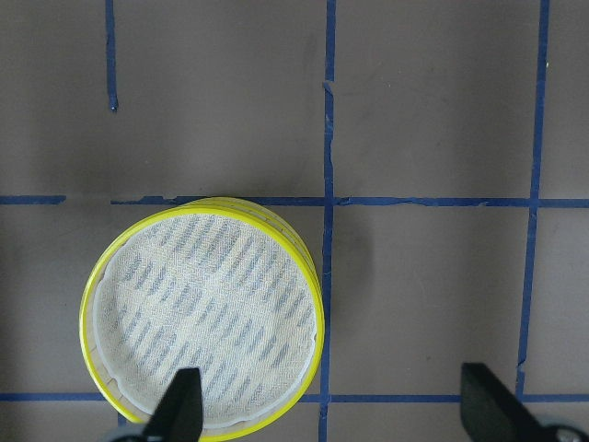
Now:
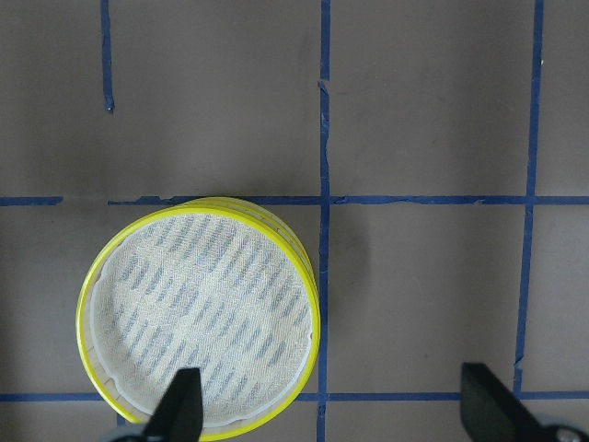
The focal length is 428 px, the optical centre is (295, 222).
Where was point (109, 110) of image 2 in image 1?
[112, 109]
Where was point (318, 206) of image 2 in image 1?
[322, 207]
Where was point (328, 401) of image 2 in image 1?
[330, 403]
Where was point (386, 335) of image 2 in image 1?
[388, 337]
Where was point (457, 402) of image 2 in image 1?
[459, 404]
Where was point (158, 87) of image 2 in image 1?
[162, 87]
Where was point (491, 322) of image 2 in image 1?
[494, 325]
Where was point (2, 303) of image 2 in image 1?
[4, 302]
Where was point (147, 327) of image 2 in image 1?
[150, 327]
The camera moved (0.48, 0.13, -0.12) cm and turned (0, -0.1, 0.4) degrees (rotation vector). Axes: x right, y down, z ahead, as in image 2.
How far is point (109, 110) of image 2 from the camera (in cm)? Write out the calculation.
Match in image 1: (112, 109)
Lens distortion: small
Without the rotation = (112, 109) rotated by (0, 0.1, -0.4) degrees = (112, 110)
Parallax in x = 112 - 109 = 3 px, too small to triangulate
Estimated depth ≈ 47.5 cm
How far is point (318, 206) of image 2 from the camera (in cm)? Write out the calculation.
Match in image 1: (322, 207)
Lens distortion: small
Without the rotation = (322, 207) rotated by (0, 0.1, -0.4) degrees = (323, 207)
Parallax in x = 323 - 318 = 5 px, too small to triangulate
Estimated depth ≈ 49.0 cm
